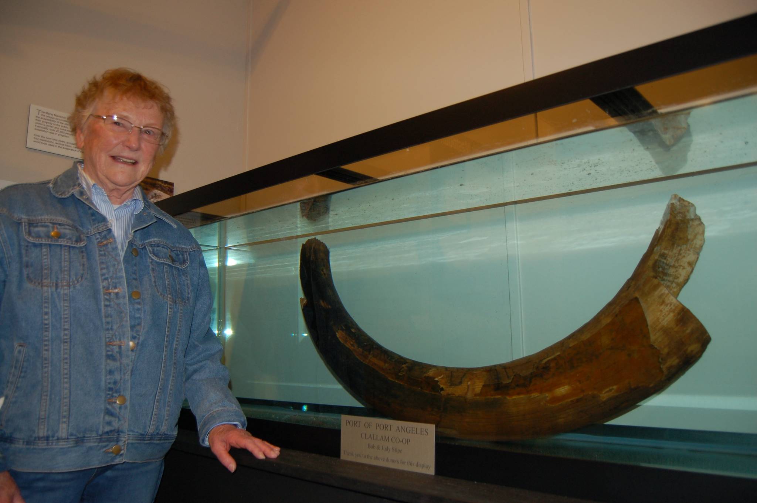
(1) If I'm looking through this camera, how far away is the striped collared shirt located at column 112, row 211?
A. 1.192 metres
B. 0.403 metres
C. 2.051 metres
D. 0.693 metres
Solution: A.
(2) Compute the norm of the vector from the striped collared shirt located at column 112, row 211 to the white informational placard located at column 388, row 443.
A. 1.256 metres
B. 2.574 metres
C. 0.613 metres
Solution: C.
(3) Tell me the actual length of the white informational placard located at column 388, row 443.
A. 0.248 metres
B. 0.154 metres
Solution: B.
